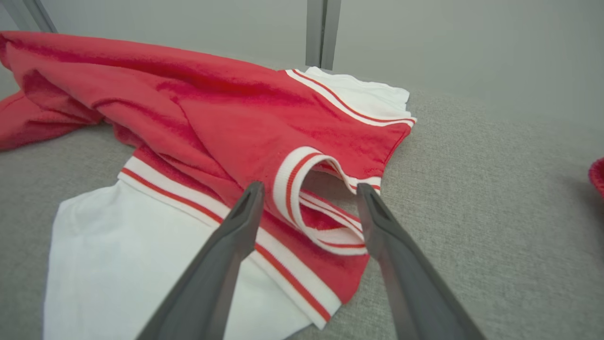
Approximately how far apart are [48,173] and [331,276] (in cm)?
22.8

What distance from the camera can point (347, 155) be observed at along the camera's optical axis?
179 mm

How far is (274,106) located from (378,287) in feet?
0.565

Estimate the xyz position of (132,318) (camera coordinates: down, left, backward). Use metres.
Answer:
(0.075, 0.084, -0.112)

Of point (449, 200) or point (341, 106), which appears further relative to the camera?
point (341, 106)

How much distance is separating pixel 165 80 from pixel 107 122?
67 mm

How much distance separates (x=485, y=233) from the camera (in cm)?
14.8

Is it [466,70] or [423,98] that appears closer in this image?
[423,98]

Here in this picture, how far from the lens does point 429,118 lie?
9.56 inches

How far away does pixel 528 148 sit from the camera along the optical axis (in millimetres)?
218

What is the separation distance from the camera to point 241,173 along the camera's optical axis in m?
0.144

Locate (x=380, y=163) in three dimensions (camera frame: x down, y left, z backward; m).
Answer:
(-0.004, -0.061, -0.179)

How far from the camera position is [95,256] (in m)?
0.132

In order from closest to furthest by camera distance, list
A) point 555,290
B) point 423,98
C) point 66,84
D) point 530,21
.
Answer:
point 555,290 < point 66,84 < point 423,98 < point 530,21

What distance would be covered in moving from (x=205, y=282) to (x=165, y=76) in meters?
0.225

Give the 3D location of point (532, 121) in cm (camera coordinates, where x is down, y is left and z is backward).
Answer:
(-5.6, -27.8, -26.7)

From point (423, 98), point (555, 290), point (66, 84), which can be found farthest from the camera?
point (423, 98)

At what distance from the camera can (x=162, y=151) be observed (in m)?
0.164

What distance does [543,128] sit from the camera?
0.252m

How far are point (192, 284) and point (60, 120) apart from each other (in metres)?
0.229

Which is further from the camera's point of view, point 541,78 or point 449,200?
point 541,78

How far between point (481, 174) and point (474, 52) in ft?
1.545

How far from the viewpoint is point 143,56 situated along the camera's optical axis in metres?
0.216
